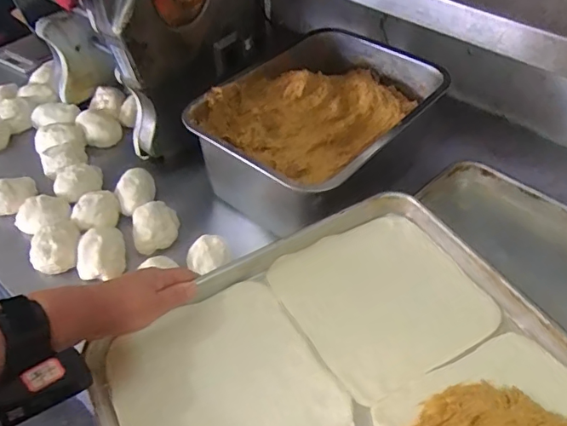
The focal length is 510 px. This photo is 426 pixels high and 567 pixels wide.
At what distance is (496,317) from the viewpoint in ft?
1.690

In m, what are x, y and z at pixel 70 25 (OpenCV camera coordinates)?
(-0.358, -0.314, 0.855)

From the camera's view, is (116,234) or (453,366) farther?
(116,234)

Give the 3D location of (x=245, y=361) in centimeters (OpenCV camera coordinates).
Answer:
(-3.7, 14.5, 49.9)

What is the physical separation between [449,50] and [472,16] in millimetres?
401

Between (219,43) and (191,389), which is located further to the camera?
(219,43)

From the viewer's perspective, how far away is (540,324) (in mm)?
497

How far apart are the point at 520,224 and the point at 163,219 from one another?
1.567 feet

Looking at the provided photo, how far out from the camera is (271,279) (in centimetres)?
55.9

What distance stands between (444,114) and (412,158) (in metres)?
0.206

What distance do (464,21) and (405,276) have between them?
1.030 feet

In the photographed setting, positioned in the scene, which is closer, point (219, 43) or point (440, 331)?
point (440, 331)

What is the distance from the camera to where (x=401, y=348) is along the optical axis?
49.9 centimetres

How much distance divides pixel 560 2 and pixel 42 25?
74.5 cm

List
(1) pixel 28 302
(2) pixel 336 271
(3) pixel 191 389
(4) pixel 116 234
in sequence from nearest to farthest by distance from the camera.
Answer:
(1) pixel 28 302
(3) pixel 191 389
(2) pixel 336 271
(4) pixel 116 234

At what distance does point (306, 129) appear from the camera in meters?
0.773

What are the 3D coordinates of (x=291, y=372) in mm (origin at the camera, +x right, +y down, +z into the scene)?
(8, 153, 487)

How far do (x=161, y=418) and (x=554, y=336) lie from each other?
37.8 centimetres

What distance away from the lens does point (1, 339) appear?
0.403 metres

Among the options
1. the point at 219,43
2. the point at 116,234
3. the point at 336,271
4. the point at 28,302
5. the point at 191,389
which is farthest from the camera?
the point at 219,43

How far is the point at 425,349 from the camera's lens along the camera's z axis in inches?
19.64

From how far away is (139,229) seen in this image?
722 mm

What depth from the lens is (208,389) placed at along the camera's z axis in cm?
48.3
